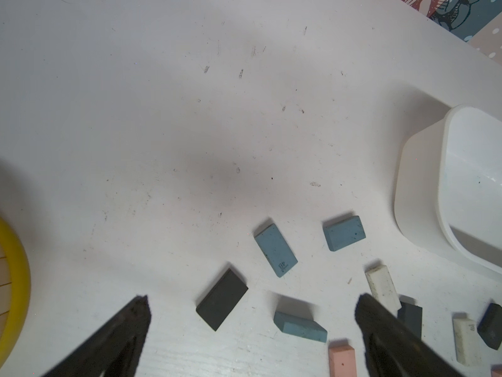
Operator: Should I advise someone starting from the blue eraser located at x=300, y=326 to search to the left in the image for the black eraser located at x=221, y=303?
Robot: Yes.
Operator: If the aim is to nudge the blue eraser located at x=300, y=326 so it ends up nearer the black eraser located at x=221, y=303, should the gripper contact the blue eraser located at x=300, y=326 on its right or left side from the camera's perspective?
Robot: Right.
